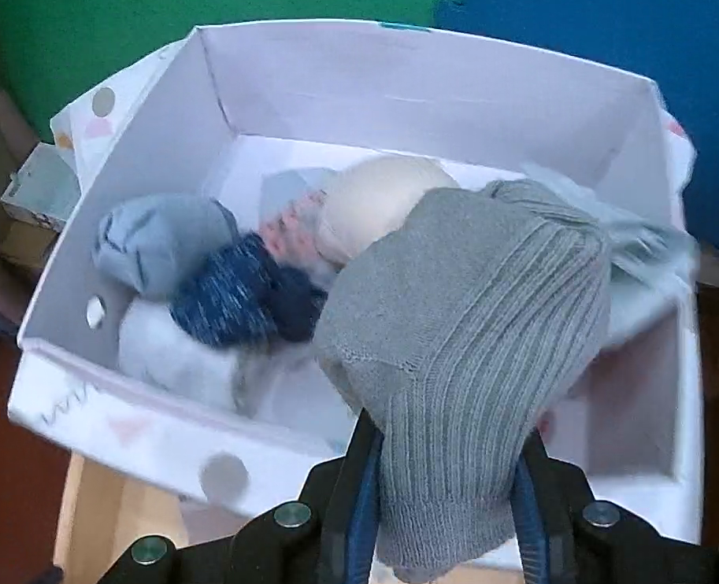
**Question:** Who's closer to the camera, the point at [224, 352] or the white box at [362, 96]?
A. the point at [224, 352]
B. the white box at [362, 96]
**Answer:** A.

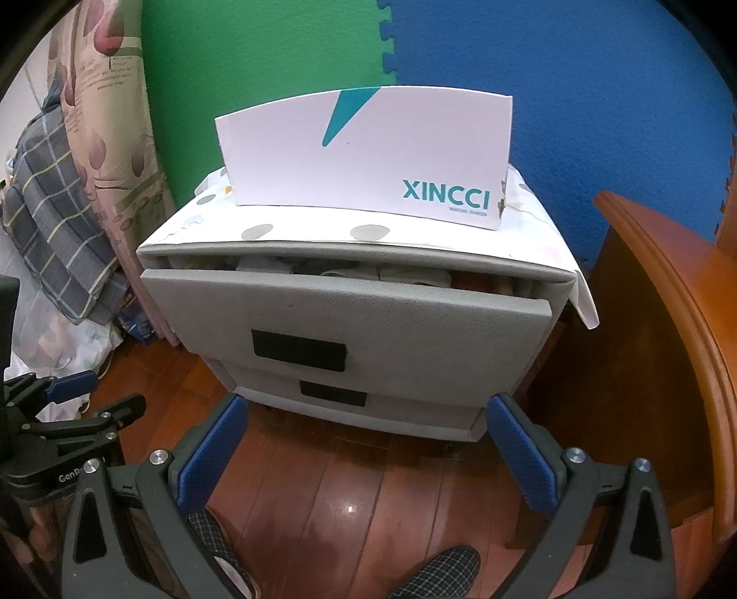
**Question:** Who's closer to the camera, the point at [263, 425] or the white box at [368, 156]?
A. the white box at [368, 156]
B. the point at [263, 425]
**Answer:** A.

